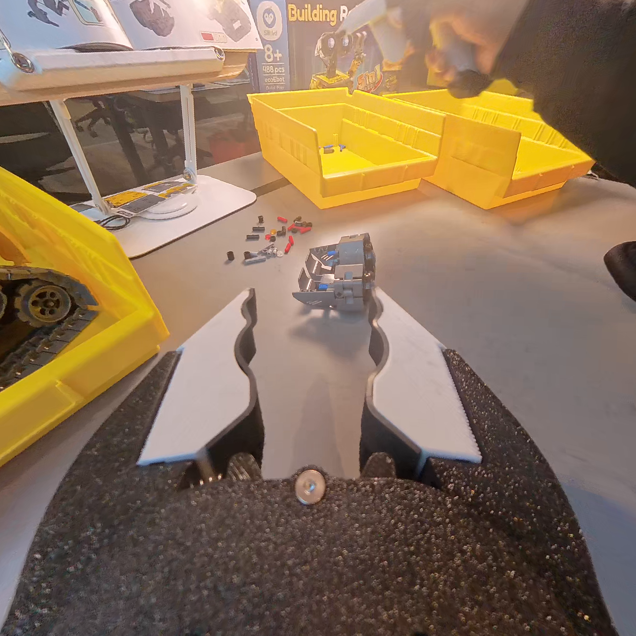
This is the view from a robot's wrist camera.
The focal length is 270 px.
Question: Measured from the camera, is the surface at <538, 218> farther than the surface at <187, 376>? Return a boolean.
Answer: True

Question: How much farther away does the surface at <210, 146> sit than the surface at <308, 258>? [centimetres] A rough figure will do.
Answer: 190 cm.

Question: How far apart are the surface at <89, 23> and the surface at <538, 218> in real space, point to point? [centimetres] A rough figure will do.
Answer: 55 cm.

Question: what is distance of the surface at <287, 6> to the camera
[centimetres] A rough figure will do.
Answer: 44 cm.

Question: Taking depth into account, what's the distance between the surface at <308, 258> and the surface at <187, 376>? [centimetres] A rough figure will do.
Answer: 21 cm.

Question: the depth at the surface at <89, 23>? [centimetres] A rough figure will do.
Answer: 22 cm.

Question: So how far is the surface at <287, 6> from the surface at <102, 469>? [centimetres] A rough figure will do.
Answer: 67 cm.

